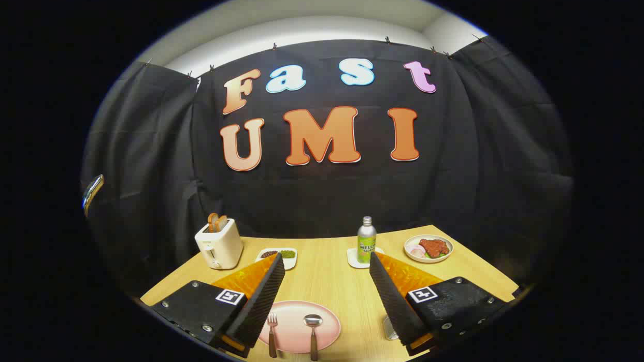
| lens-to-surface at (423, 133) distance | 0.724 m |
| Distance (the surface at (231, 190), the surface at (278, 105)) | 0.597 m |
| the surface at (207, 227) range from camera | 0.519 m |
